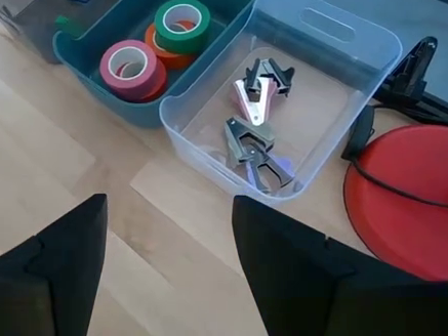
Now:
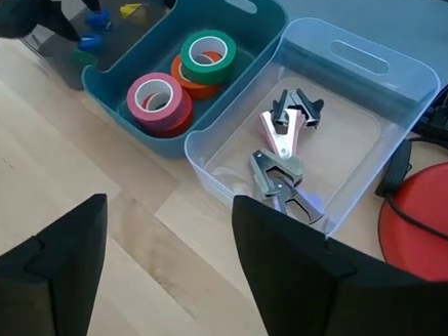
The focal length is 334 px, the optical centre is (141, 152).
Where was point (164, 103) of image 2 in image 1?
[138, 71]
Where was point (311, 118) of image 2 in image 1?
[282, 85]
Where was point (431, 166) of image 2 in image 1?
[391, 130]
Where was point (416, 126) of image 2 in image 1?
[378, 93]
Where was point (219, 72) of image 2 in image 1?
[193, 40]
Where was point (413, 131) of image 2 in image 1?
[375, 98]
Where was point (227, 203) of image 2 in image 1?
[201, 169]
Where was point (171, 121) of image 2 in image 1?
[146, 89]
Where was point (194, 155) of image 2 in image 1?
[169, 123]
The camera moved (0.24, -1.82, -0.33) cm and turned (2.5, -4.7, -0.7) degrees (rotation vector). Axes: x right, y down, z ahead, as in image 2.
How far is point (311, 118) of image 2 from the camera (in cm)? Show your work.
In image 1: (282, 85)
Lens distortion: small
With the camera's turn undone = (282, 85) rotated by (-2.5, 4.7, 0.7) degrees = (315, 100)
Parallax in y = 100 - 118 = -18 px
Pixels from centre = 100 - 152 = -52 px
Depth = (focal length * move down - pixels from centre * move ahead) / parallax = (334 * (-1.82) - (-52) * (-0.33)) / (-18) = (-607.88 - 17.16) / (-18) = -625.04 / (-18) = 34.7 cm
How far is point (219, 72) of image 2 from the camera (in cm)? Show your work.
In image 1: (193, 40)
Lens distortion: small
With the camera's turn undone = (193, 40) rotated by (-2.5, 4.7, 0.7) degrees = (222, 55)
Parallax in y = 55 - 72 = -17 px
Pixels from centre = 55 - 152 = -97 px
Depth = (focal length * move down - pixels from centre * move ahead) / parallax = (334 * (-1.82) - (-97) * (-0.33)) / (-17) = (-607.88 - 32.01) / (-17) = -639.89 / (-17) = 37.6 cm
